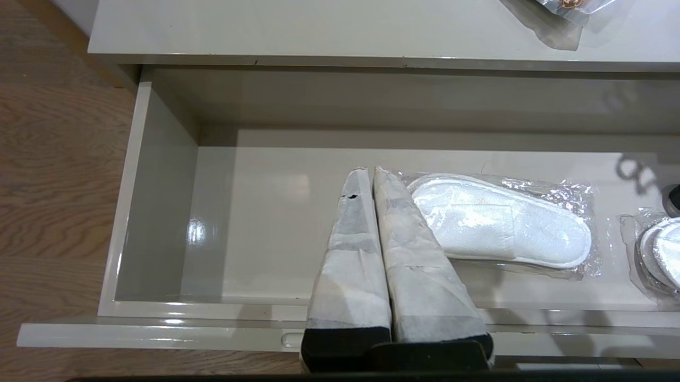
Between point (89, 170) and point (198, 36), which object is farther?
point (89, 170)

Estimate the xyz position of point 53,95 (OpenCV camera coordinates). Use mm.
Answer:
(-878, -306, 1036)

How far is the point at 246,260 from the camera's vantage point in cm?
51.6

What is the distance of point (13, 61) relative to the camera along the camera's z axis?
107.0cm

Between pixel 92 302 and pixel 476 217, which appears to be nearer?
pixel 476 217

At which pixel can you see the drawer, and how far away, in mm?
(255, 223), 530 mm

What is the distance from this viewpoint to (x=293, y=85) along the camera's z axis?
433mm

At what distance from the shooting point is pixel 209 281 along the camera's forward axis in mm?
506

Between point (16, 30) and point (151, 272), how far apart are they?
122.5cm

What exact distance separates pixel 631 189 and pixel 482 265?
0.917ft

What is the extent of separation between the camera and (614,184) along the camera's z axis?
21.71 inches

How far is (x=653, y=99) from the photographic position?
1.472ft

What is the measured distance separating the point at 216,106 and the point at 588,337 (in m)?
0.525

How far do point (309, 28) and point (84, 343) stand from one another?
36.9 cm

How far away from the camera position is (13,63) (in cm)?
106.7

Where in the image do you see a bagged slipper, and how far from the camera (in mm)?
(499, 220), 492 mm

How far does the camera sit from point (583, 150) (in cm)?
56.6

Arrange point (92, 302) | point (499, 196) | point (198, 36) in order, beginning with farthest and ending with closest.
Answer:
1. point (92, 302)
2. point (499, 196)
3. point (198, 36)

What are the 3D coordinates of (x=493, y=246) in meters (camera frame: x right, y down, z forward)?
(0.213, 0.072, 0.489)
